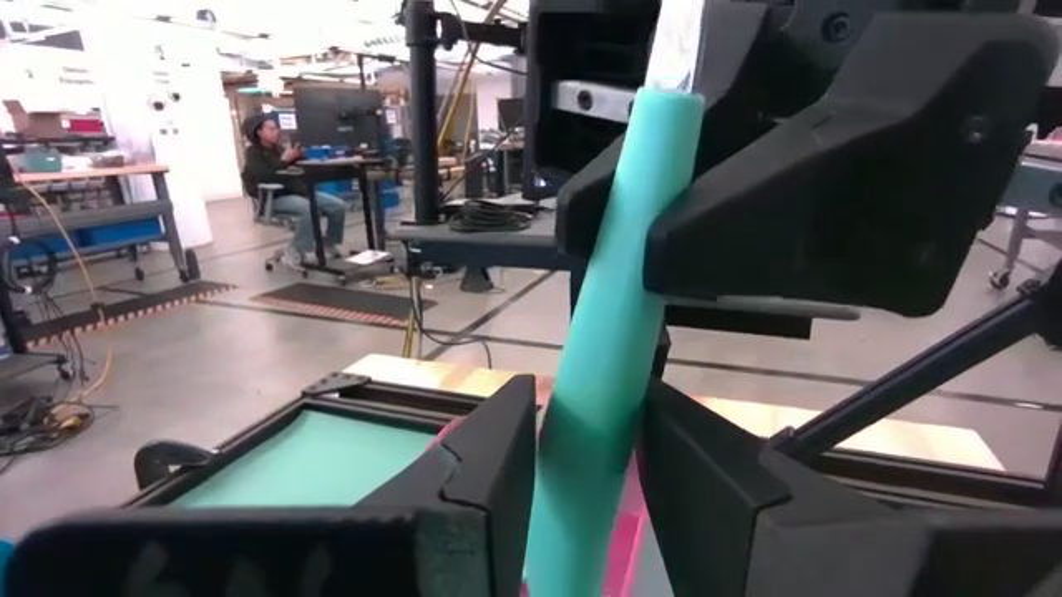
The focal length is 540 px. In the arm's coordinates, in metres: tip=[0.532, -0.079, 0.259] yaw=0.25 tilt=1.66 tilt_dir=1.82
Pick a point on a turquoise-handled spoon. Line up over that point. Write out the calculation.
Turquoise-handled spoon: pixel (599, 332)
Going straight down, the gripper lands at: (585, 396)
Offset right in the picture ~ 0.001 m
Offset up in the picture ~ -0.012 m (measured in the arm's xy plane; from this camera angle, the point appears above the landing spot)
Picture right, in the arm's axes = (cos(yaw), sin(yaw)) = (cos(0.25), sin(0.25)) = (0.969, 0.247)
Picture up, in the arm's axes = (-sin(yaw), cos(yaw)) = (-0.247, 0.969)
Move = offset right * picture right + offset up * picture up = 0.001 * (0.969, 0.247) + (-0.012) * (-0.247, 0.969) = (0.004, -0.011) m
Target = tip + move = (0.532, -0.079) + (0.004, -0.011) = (0.536, -0.090) m
Length of the move = sqrt(0.004**2 + (-0.011)**2) = 0.012 m
Lined up already (within 0.02 m)? 0.012 < 0.02, so yes
